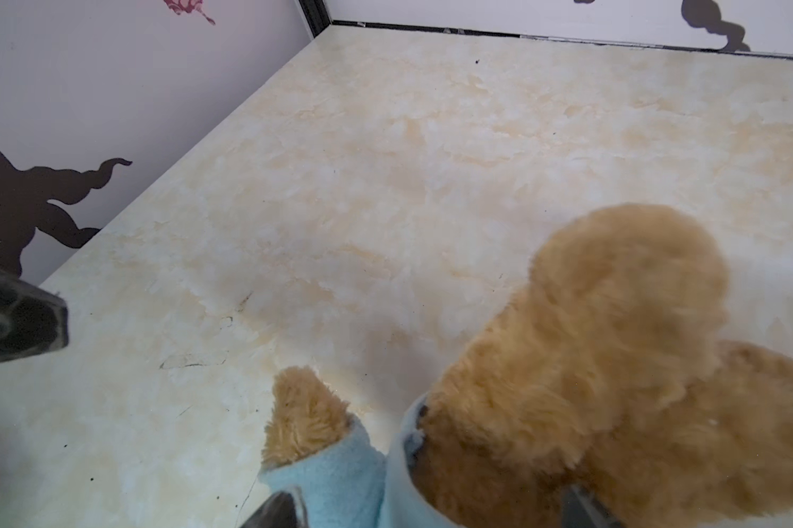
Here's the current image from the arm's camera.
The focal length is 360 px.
Operator: Horizontally, relative to the sleeve at column 333, row 483, is the teddy bear at column 599, row 392 left or right in the picture?
Robot: Right
Operator: is the teddy bear at column 599, row 392 down or up from the sleeve at column 333, row 483 in the frame
Robot: Up
Operator: Does 5 cm of forward motion undershoot the sleeve at column 333, row 483, in terms of where the gripper's fingertips end up?
Robot: No
